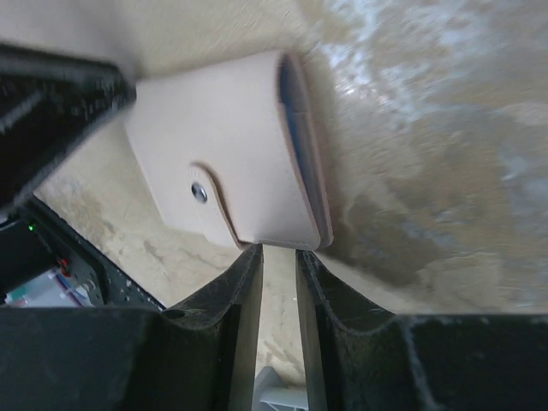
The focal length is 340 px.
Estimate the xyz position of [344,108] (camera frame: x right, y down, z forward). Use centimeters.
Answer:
(2.1, -3.4, 11.2)

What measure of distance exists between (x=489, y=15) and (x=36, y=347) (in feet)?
0.35

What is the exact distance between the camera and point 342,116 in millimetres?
114

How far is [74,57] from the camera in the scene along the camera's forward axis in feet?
0.48

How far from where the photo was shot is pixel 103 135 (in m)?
0.21

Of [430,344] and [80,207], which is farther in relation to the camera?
[80,207]

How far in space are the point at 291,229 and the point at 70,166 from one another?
0.23 metres

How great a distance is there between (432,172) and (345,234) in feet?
0.15

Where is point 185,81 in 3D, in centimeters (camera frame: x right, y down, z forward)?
(-3.6, -4.9, 12.8)

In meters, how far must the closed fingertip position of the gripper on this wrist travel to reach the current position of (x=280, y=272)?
0.03

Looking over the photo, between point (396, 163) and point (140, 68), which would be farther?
point (140, 68)

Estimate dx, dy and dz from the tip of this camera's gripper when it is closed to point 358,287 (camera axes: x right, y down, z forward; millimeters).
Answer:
(36, 16, -1)

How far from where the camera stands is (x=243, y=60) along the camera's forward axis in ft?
0.36

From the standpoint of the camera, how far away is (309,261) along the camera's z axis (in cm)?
11.7

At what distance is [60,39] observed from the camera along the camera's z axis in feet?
0.62

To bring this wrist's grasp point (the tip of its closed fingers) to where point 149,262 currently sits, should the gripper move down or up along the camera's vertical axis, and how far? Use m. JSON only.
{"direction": "down", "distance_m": 0.024}

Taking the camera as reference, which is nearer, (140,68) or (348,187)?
(348,187)

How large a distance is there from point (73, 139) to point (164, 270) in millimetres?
140

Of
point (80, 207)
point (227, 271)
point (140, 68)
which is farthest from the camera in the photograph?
point (80, 207)

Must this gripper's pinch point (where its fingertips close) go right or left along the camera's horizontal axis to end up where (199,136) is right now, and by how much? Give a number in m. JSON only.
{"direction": "left", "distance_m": 0.030}

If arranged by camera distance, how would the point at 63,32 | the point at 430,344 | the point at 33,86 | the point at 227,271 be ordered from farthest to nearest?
the point at 63,32 → the point at 33,86 → the point at 227,271 → the point at 430,344

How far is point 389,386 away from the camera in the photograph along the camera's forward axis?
30 millimetres

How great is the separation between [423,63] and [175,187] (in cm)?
11.7

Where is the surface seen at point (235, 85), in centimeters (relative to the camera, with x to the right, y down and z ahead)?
(-1.5, -4.2, 11.3)

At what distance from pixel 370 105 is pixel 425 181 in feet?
0.10

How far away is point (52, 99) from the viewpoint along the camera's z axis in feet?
0.44

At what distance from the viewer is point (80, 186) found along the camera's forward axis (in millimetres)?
277
